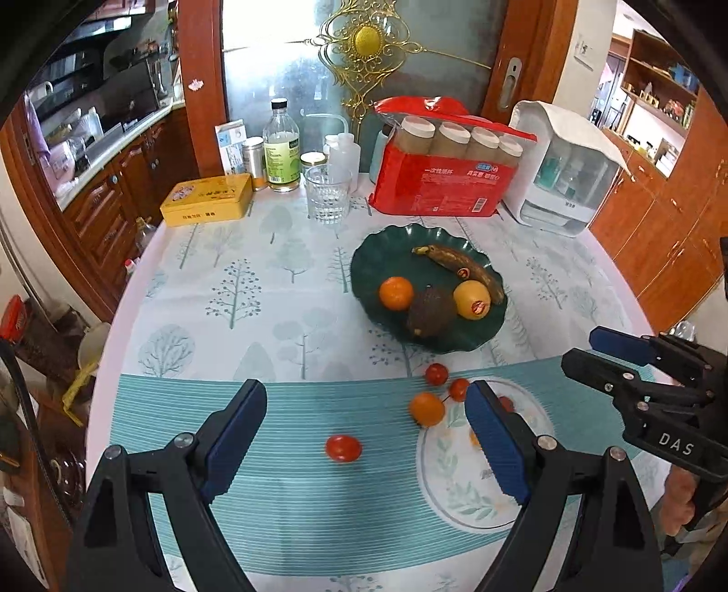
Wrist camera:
The avocado @ (430, 312) is how far from the camera? A rough figure will do. Write numbers in words.
three hundred twenty-six millimetres
Estimate the camera's range to the brown banana @ (464, 270). A rough figure will do. Write numbers in words.
four hundred ten millimetres
quick q: the surface at (364, 409) farther from cam than the red cup pack @ (448, 160)? (Y/N)
N
Does the gap between the lens and the bottle @ (282, 150) exceed 900 millimetres? (Y/N)
N
Tell me the distance from the camera to the yellow apple @ (472, 299). A rough figure will do. Write numbers in words.
three hundred fifty-five millimetres
